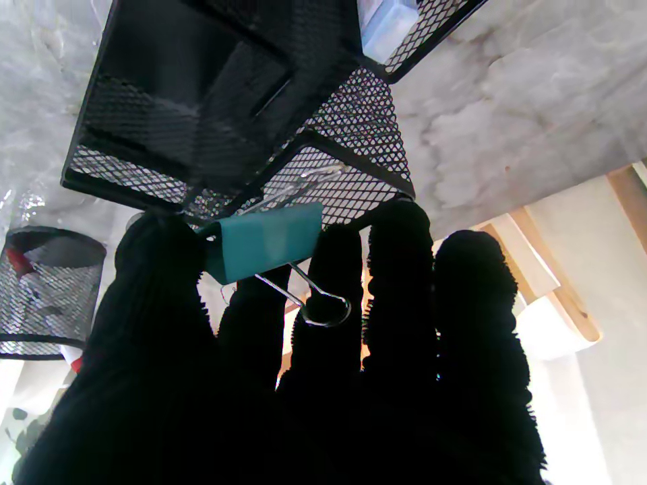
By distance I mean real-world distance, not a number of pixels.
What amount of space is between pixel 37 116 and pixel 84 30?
7.2 cm

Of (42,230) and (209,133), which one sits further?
(42,230)

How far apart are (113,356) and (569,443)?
286mm

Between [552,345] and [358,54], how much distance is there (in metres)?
0.254

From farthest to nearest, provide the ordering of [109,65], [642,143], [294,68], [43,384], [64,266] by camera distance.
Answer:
[43,384]
[64,266]
[642,143]
[109,65]
[294,68]

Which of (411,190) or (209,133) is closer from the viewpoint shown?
(411,190)

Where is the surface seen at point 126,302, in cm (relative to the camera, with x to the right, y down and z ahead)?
(-3.8, 1.1, 6.9)

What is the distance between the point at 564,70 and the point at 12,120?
0.319 meters

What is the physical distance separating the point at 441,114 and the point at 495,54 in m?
0.044

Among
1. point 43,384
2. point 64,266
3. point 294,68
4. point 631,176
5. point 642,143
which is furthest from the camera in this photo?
point 43,384

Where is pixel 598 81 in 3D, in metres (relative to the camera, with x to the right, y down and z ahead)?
(0.163, -0.096, 0.220)

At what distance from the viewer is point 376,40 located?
0.131 m

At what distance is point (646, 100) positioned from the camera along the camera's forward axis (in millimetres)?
236

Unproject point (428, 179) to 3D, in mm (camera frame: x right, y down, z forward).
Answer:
(83, -50, 295)

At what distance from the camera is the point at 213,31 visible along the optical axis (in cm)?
17.3

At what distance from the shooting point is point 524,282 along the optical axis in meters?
0.314

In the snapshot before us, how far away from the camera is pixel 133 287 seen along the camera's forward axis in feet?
0.234

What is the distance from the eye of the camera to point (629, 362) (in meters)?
0.238

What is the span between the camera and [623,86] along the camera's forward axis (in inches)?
8.84

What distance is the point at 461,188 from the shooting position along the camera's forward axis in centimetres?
31.0

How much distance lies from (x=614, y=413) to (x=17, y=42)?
39.0 cm

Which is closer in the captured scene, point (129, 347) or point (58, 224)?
point (129, 347)

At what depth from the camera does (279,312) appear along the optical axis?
12.3 cm
